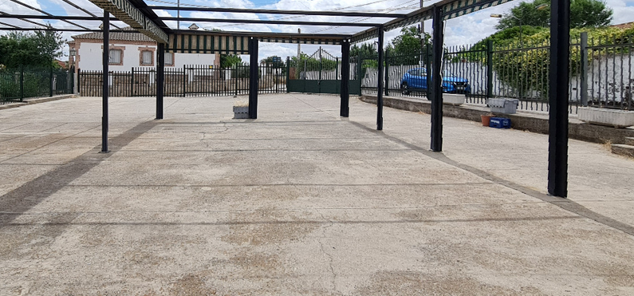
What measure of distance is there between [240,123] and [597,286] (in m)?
12.3

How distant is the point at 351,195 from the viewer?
6.16 m

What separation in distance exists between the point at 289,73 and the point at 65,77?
15.7 meters

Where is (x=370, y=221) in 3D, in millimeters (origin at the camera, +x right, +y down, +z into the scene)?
(515, 736, 5122)

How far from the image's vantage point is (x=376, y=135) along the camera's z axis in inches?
499

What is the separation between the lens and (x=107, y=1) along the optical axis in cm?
816

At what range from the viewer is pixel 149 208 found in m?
5.28

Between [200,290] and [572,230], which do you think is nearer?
[200,290]

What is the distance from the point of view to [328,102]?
2507 cm

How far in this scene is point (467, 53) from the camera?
17.8 metres

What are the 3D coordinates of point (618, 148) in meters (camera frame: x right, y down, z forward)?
(5.62, -0.01, 10.21)

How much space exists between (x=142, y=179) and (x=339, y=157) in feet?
12.1

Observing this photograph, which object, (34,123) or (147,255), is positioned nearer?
(147,255)

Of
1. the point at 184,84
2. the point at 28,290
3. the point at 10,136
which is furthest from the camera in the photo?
the point at 184,84

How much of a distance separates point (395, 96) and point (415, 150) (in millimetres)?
13245

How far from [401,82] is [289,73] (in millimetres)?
13844

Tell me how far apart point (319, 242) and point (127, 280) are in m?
1.69

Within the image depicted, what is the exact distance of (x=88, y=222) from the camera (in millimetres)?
4688

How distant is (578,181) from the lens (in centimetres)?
753

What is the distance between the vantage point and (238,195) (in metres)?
5.98

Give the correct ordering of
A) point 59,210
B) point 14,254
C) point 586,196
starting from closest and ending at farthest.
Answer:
point 14,254, point 59,210, point 586,196

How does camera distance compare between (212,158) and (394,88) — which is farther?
(394,88)

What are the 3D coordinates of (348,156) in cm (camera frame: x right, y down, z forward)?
(53, 15, 921)
